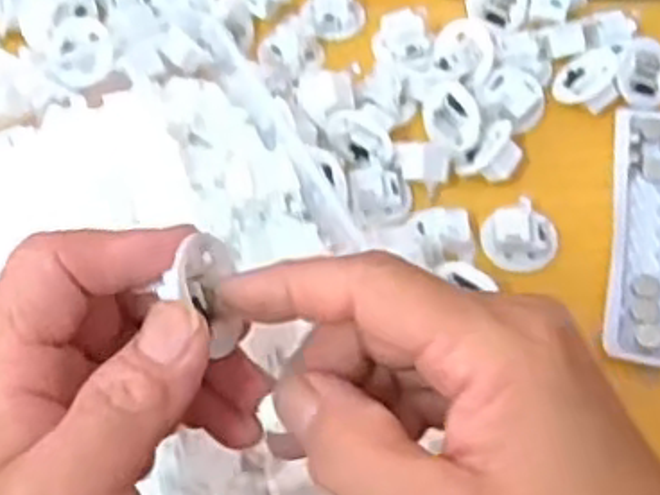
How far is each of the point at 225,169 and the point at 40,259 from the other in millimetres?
190

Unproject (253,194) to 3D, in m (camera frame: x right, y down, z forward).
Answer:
(-0.032, -0.022, 0.419)

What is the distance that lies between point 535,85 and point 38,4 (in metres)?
0.241

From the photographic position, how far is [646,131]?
1.527ft

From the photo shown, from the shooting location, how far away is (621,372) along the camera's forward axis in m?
0.407

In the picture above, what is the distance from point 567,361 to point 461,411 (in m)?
0.027

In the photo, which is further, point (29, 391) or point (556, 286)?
point (556, 286)

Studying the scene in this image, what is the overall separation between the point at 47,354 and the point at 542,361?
4.63 inches

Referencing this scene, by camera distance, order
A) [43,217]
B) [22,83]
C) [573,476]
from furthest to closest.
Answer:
[22,83] > [43,217] > [573,476]

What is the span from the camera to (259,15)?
1.612 feet

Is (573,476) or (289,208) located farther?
(289,208)

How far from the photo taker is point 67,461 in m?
0.222

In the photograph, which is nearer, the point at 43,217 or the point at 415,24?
the point at 43,217

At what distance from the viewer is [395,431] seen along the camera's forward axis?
0.245m

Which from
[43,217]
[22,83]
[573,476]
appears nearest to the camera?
[573,476]

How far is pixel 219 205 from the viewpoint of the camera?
0.414m

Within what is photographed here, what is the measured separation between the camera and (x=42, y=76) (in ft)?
1.513

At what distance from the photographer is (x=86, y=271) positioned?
0.248 metres

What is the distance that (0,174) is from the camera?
0.429 metres

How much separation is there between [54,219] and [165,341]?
0.584ft

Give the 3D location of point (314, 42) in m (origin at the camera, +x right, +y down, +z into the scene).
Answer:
(-0.008, -0.102, 0.490)

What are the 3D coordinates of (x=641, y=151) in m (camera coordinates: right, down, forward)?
(0.142, -0.044, 0.461)

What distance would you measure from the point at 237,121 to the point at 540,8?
0.541 feet
